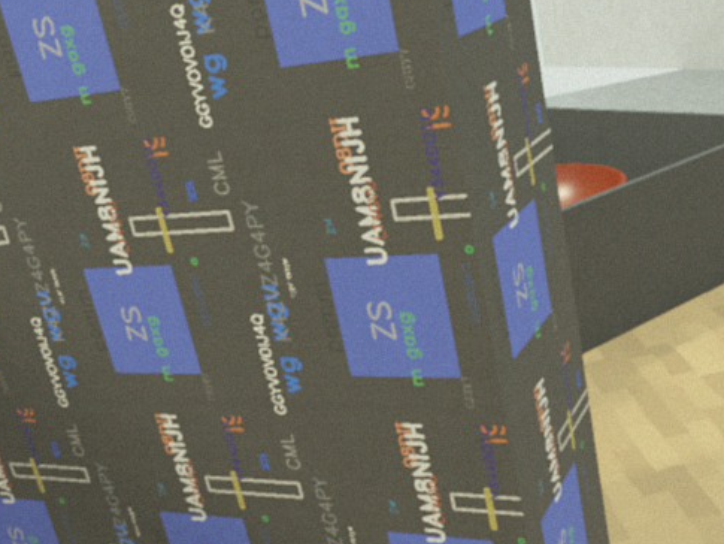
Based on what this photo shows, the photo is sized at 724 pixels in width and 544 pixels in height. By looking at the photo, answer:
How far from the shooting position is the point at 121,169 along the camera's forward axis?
25.0 centimetres

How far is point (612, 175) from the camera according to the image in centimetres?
65.7

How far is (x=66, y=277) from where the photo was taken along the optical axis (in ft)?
0.89

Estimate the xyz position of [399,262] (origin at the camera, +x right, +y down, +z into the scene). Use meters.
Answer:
(0.008, -0.002, 0.224)

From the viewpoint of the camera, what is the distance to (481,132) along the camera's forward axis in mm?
218

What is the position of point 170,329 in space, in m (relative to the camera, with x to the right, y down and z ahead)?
(-0.047, 0.014, 0.262)

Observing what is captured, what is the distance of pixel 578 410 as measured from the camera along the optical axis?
269mm

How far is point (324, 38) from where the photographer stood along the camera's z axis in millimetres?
213

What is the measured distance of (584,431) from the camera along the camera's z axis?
0.27m

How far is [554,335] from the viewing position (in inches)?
10.02

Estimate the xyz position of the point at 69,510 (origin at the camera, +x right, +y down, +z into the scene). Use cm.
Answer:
(-8.5, 6.9, 30.7)

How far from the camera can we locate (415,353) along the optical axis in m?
0.23
